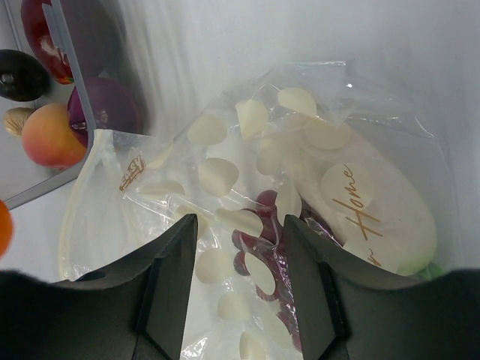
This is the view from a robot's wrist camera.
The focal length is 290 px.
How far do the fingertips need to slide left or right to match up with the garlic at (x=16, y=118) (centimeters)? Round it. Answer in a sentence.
My estimate is 30cm to the left.
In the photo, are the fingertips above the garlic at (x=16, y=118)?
No.
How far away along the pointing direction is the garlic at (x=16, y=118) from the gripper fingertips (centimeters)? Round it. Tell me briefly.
24cm in the pointing direction.
